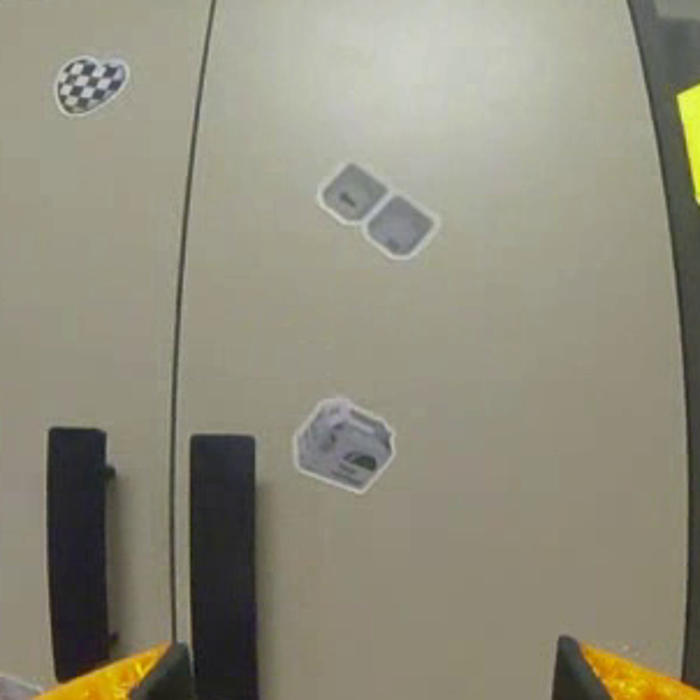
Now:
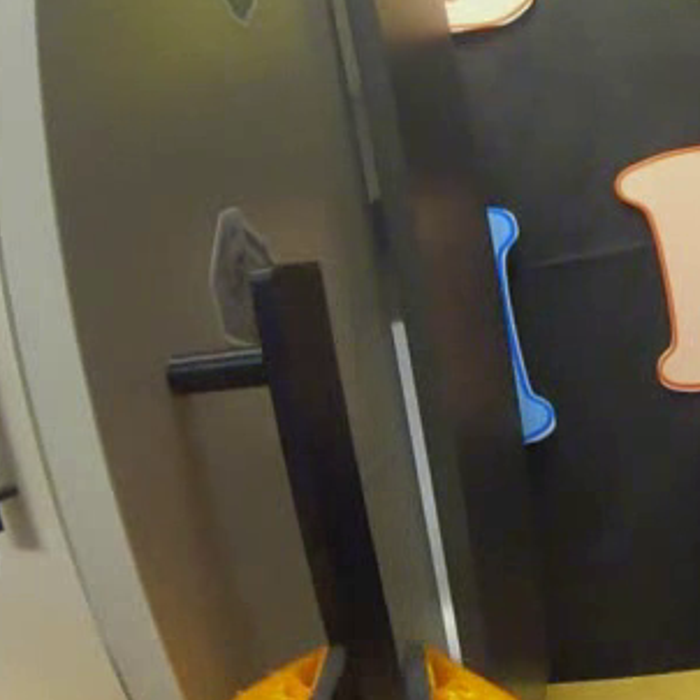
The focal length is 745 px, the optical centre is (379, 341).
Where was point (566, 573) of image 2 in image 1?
out of view
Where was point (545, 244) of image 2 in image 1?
hidden
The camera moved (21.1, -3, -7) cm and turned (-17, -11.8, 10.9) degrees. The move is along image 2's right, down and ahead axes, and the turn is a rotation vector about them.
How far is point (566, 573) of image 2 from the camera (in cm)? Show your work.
In image 1: out of view, so can't triangulate
Depth ≈ 95.7 cm
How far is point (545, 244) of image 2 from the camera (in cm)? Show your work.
In image 1: hidden, so can't triangulate
Depth ≈ 92.1 cm
